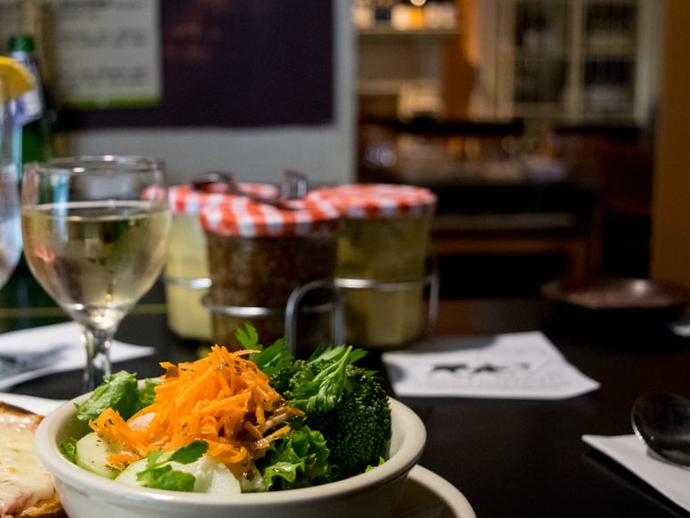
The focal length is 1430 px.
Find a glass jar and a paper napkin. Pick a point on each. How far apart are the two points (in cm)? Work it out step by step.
Glass jar: at (383, 262), depth ≈ 96.2 cm
Paper napkin: at (21, 348), depth ≈ 99.6 cm
Gap across the image ≈ 25.4 cm
Depth gap = 99.6 - 96.2 = 3.4 cm
Distance = sqrt(gap across the image^2 + depth gap^2) = sqrt(25.4^2 + 3.4^2) = 25.6 cm
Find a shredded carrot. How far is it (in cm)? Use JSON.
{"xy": [202, 413], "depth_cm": 62.2}
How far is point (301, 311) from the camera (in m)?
0.906
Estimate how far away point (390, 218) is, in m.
0.958
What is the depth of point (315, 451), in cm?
62.3
